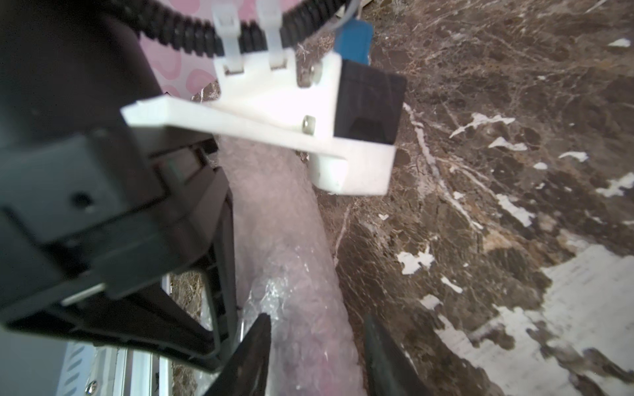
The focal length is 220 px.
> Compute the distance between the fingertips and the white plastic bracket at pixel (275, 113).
3.3 inches in a straight line.
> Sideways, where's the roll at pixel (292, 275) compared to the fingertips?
Approximately 0.5 inches to the left.
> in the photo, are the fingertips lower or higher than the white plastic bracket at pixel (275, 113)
The fingertips are lower in the photo.
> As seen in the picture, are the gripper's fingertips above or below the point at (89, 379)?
The gripper's fingertips appear above the point at (89, 379) in the picture.
